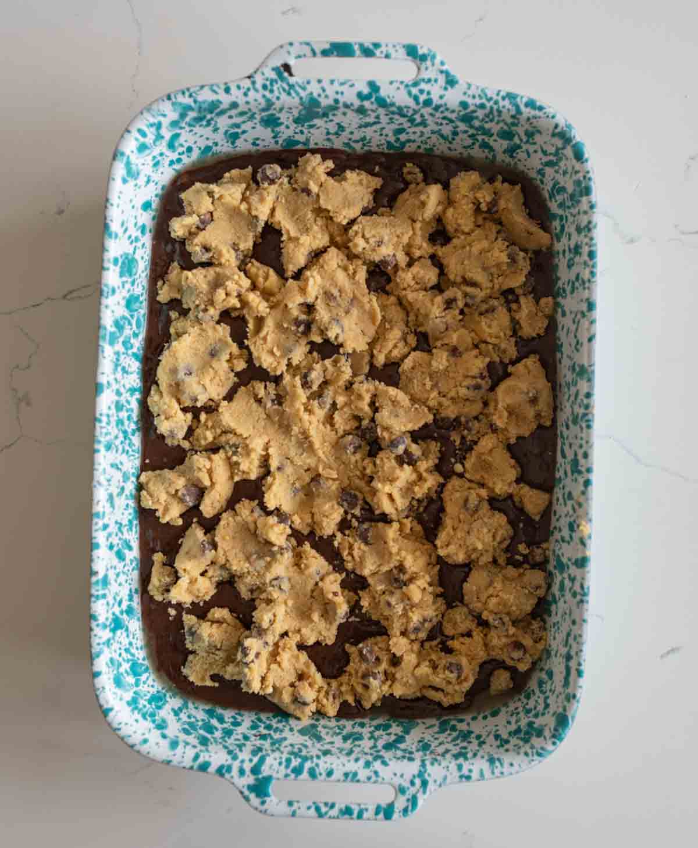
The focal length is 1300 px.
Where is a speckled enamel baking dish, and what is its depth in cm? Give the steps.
Pixel: (116, 428)
Opposite edges: (323, 814), (347, 48)
Size in pixels = √((347 − 323)² + (814 − 48)²) = 766 px
Physical size ≈ 39.6 cm
Distance from the camera = focal length × physical size ÷ size in pixels = 1300 × 39.6 ÷ 766 = 67.2 cm
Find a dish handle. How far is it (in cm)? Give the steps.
Pixel: (339, 808)
Opposite edges: (217, 772), (443, 783)
Size in pixels = √((443 − 217)² + (783 − 772)²) = 226 px
Physical size ≈ 11.3 cm
Distance from the camera = focal length × physical size ÷ size in pixels = 1300 × 11.3 ÷ 226 = 65.0 cm
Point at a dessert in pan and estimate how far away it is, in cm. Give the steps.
Pixel: (348, 434)
Opposite edges: (339, 714), (356, 154)
Size in pixels = √((356 − 339)² + (714 − 154)²) = 560 px
Physical size ≈ 29.8 cm
Distance from the camera = focal length × physical size ÷ size in pixels = 1300 × 29.8 ÷ 560 = 69.2 cm
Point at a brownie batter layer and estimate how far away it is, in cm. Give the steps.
Pixel: (169, 458)
Opposite edges: (280, 708), (377, 153)
Size in pixels = √((377 − 280)² + (708 − 153)²) = 563 px
Physical size ≈ 30.3 cm
Distance from the camera = focal length × physical size ÷ size in pixels = 1300 × 30.3 ÷ 563 = 70.0 cm
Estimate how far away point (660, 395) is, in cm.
72.8
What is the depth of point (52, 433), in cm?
73.2
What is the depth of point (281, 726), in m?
0.695
